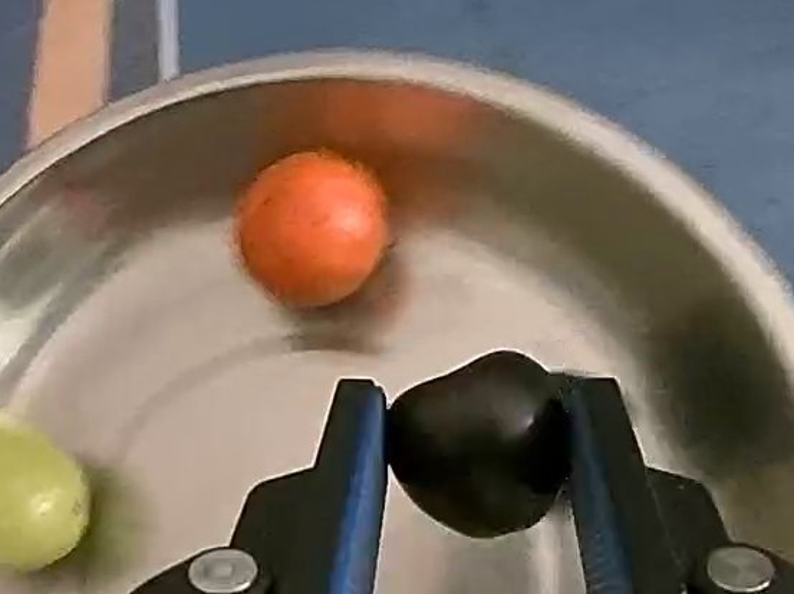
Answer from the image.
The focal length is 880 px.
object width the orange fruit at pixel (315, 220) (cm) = 3.6
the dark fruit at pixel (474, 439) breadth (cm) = 2.5
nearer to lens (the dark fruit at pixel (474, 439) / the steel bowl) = dark fruit
